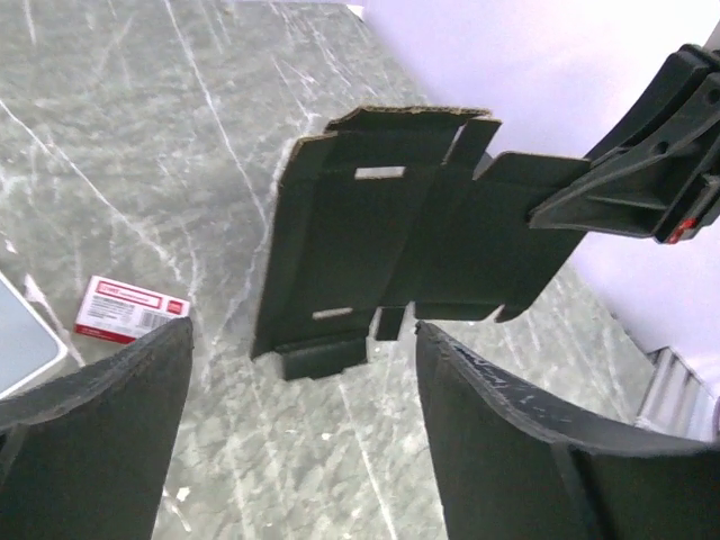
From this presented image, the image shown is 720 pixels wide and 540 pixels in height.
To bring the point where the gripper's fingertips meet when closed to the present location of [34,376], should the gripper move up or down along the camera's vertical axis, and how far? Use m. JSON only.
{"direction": "down", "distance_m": 0.042}

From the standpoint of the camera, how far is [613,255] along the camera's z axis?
2.364 feet

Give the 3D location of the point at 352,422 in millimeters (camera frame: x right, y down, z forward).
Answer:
(-7, 121, 385)

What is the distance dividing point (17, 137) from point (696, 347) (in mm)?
847

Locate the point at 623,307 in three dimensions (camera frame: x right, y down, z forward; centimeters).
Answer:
(37.8, 5.4, 72.6)

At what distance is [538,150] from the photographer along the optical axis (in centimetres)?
73.4

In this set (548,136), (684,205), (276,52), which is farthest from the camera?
(548,136)

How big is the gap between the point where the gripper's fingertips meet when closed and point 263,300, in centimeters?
16.1

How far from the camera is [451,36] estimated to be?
2.462 ft

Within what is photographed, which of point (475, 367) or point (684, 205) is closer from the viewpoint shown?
point (475, 367)

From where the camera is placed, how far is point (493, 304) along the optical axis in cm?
38.7

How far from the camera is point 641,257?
0.702 metres

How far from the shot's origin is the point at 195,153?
1.445ft

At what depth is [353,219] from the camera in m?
0.279

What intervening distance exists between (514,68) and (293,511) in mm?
654

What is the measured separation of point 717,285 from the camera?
666 mm

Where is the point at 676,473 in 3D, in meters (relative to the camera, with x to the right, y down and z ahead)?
(0.029, 0.019, 0.047)

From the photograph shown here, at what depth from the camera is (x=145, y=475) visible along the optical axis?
0.357 ft

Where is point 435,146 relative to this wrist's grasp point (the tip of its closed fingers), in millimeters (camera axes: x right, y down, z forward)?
(57, -83, 111)

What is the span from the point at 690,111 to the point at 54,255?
0.405m

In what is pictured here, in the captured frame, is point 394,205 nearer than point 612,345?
Yes

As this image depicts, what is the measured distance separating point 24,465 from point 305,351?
0.955ft

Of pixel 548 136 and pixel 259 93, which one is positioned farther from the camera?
pixel 548 136

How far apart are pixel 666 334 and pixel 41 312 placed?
0.781 metres

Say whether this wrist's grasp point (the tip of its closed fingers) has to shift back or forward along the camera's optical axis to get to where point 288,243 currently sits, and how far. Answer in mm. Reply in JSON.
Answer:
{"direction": "forward", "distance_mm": 125}

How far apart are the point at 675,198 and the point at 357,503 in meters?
0.291

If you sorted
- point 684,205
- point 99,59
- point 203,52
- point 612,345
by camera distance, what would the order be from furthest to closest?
1. point 612,345
2. point 203,52
3. point 99,59
4. point 684,205
